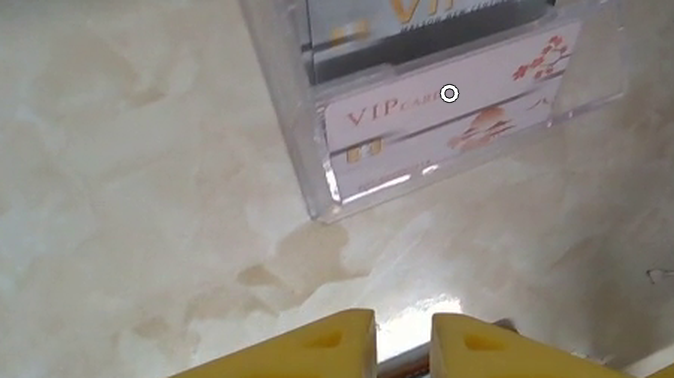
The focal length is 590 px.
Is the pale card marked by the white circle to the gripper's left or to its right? Right
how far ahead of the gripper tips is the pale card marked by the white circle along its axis 9.6 cm
